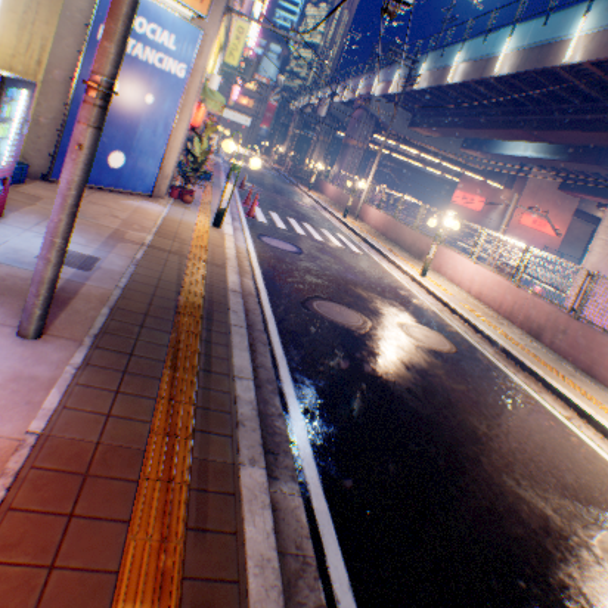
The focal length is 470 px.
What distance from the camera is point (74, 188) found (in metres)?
4.19

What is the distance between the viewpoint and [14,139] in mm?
6733

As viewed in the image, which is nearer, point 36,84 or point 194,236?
point 36,84

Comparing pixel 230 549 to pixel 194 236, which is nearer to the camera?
pixel 230 549

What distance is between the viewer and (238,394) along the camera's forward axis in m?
4.95

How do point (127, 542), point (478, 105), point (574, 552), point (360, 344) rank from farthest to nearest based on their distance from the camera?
point (478, 105) → point (360, 344) → point (574, 552) → point (127, 542)

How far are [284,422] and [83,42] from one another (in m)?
8.95

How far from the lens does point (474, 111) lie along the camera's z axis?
28.2 meters

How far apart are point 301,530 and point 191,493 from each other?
92cm

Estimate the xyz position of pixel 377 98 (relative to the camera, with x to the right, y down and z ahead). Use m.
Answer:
(6.27, -17.52, 37.55)

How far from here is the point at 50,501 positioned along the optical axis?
10.3 ft

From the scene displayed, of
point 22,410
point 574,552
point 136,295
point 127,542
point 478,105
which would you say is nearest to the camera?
point 127,542

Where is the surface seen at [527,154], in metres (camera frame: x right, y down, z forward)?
(15.93, -10.67, 31.20)

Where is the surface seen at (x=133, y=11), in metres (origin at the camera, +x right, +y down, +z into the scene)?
(-1.42, -2.47, 3.77)

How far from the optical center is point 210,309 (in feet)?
22.2

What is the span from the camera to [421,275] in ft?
51.7

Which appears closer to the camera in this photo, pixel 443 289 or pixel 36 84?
pixel 36 84

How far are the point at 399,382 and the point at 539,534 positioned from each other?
274 cm

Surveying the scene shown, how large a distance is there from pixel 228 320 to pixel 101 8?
7.33 m

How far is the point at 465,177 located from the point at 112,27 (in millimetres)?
54457

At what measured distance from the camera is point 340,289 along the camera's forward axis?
11.2 m

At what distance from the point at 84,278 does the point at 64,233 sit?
2116 millimetres

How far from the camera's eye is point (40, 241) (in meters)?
6.98
